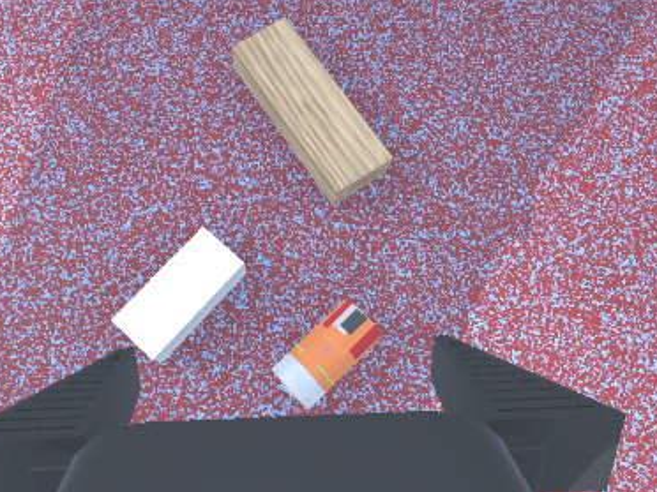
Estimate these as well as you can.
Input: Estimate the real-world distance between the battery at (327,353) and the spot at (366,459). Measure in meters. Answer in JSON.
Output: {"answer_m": 0.135}
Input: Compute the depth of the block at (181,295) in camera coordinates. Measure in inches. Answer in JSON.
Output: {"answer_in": 9.7}
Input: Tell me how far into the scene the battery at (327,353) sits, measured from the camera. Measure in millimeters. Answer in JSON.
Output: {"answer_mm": 244}
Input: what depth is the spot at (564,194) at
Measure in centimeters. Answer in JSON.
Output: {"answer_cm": 30.6}
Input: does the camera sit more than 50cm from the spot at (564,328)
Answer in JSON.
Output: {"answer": false}
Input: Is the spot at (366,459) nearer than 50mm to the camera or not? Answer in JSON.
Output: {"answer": false}
